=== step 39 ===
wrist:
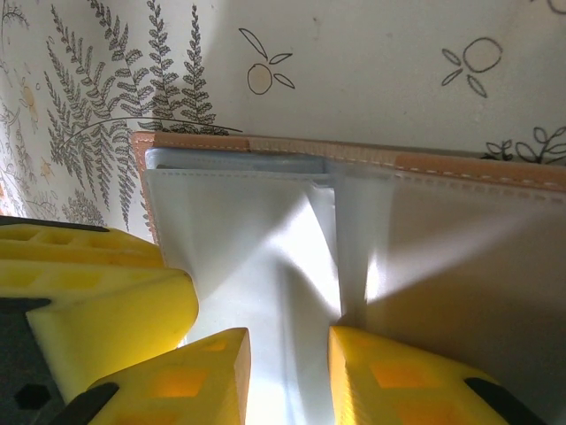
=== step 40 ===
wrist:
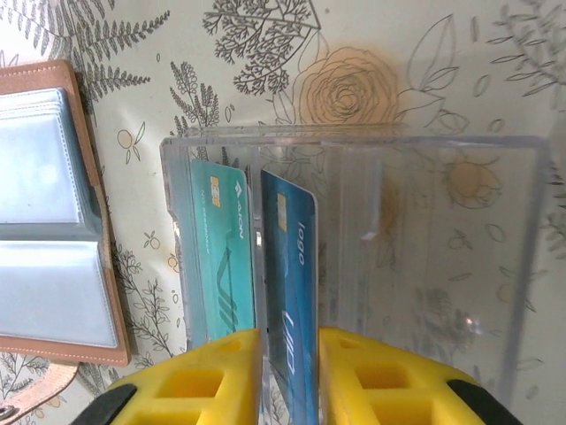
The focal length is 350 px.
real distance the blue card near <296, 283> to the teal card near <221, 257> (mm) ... 40
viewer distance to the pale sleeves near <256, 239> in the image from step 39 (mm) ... 104
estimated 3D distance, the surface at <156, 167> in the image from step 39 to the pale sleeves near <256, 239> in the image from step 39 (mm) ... 45
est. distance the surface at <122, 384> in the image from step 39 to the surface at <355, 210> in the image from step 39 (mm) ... 61
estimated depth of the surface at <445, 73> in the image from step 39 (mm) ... 64
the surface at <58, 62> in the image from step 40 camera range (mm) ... 155
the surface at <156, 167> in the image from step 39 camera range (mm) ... 119
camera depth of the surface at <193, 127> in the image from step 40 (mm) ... 152
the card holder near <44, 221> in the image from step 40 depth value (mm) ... 172
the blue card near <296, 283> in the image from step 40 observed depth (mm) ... 91
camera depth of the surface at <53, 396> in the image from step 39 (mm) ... 70
